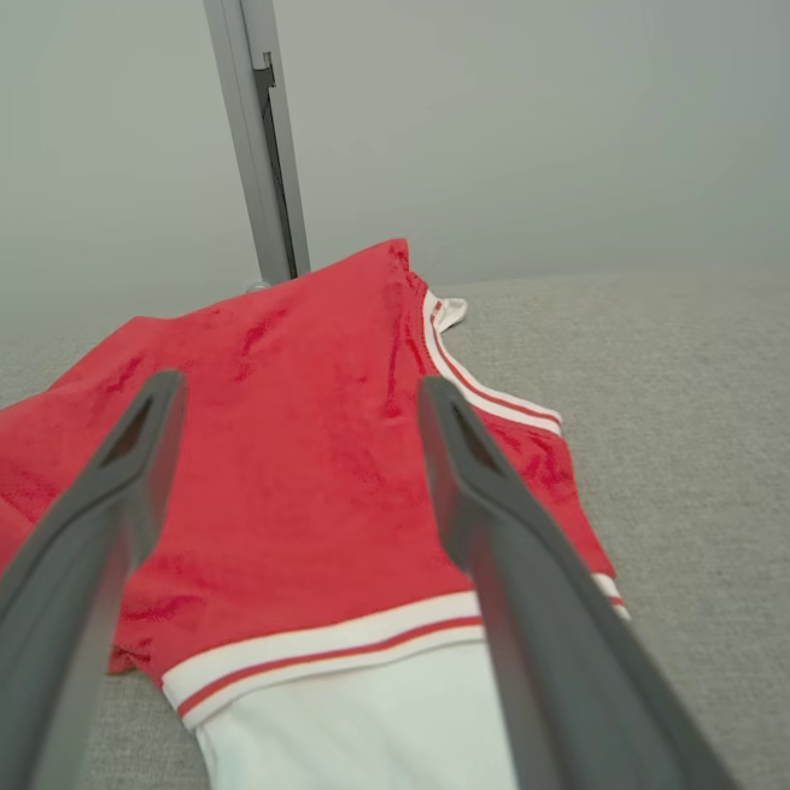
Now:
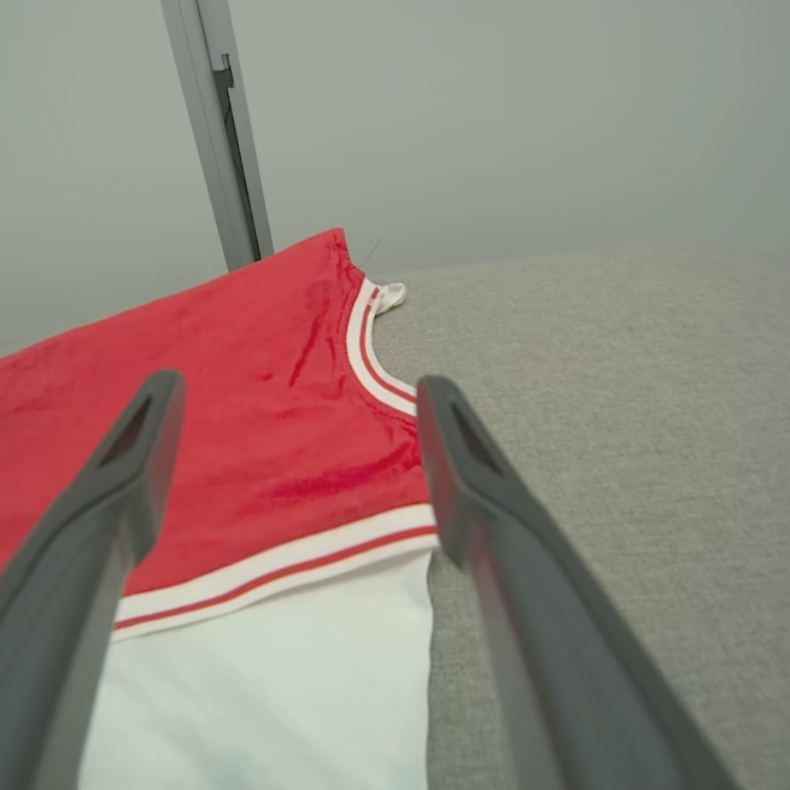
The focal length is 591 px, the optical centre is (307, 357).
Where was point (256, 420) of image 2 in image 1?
[301, 447]
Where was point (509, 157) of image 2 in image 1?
[558, 165]
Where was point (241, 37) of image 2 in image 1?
[284, 36]
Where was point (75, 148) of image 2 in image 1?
[110, 146]
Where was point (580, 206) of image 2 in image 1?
[631, 219]
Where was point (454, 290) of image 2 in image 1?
[507, 308]
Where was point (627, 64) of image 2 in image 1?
[688, 71]
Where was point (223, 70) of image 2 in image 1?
[264, 69]
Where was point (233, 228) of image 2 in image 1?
[268, 231]
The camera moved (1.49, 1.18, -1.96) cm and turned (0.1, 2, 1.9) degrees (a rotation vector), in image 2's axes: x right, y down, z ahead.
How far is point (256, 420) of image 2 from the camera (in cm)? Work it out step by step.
Match in image 1: (301, 447)
Lens distortion: small
Without the rotation = (301, 447) rotated by (-0.1, -2, -1.9) degrees = (283, 449)
Shift in y = 449 - 420 = 29 px
Pixels from centre = 449 - 357 = 92 px
Depth = (focal length × move down - pixels from centre × move ahead) / shift = (591 × 1.18 - 92 × (-1.96)) / 29 = (697.38 - (-180.32)) / 29 = 877.7 / 29 = 30.3 cm
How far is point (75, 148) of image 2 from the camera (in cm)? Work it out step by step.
Match in image 1: (110, 146)
Lens distortion: small
Without the rotation = (110, 146) rotated by (-0.1, -2, -1.9) degrees = (80, 152)
Shift in x = 80 - 75 = 5 px, too small to triangulate
Depth by eye ≈ 68.8 cm
